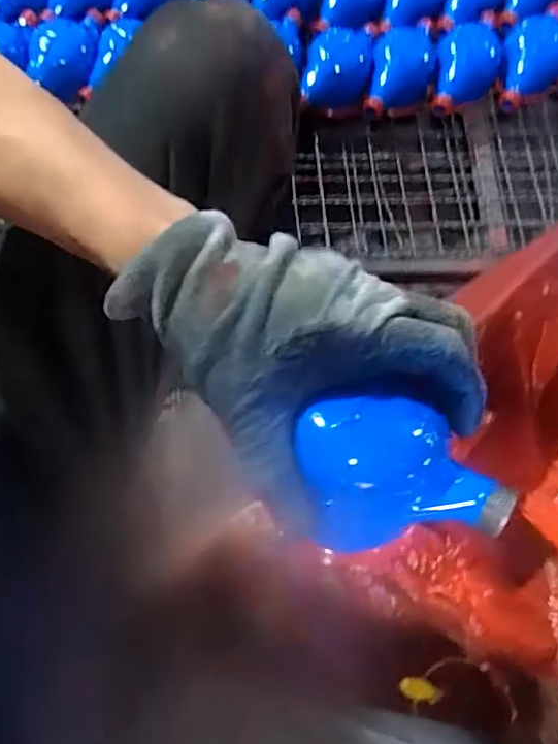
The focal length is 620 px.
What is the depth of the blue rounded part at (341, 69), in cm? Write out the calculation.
Opposite edges: (336, 27), (336, 111)
Actual span ≈ 10.6 cm
Apparent span = 111 − 27 = 84 px
Depth = focal length × actual span / apparent span = 620 × 10.6 / 84 = 78.2 cm
